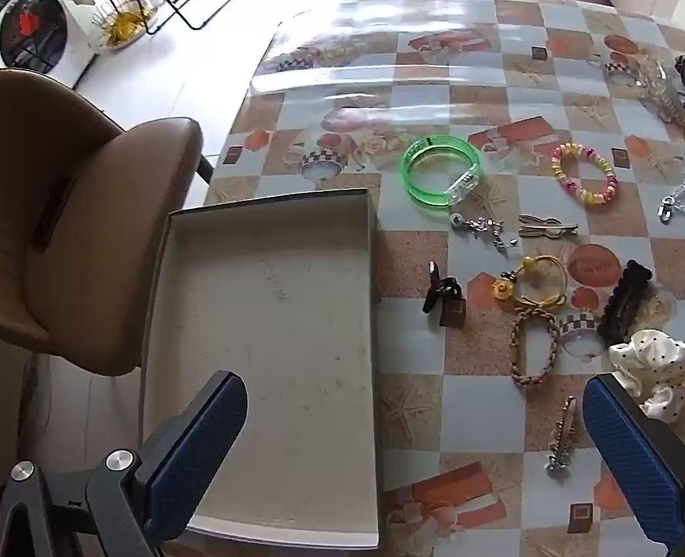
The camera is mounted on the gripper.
depth of the surface at (279,204): 14.5 in
farther target (the surface at (531,531), the surface at (350,160)): The surface at (350,160)
farther target (the surface at (501,115), the surface at (549,259)): The surface at (501,115)
real distance the surface at (549,259) to the surface at (606,353): 3.8 in
depth of the surface at (672,184): 12.1 in
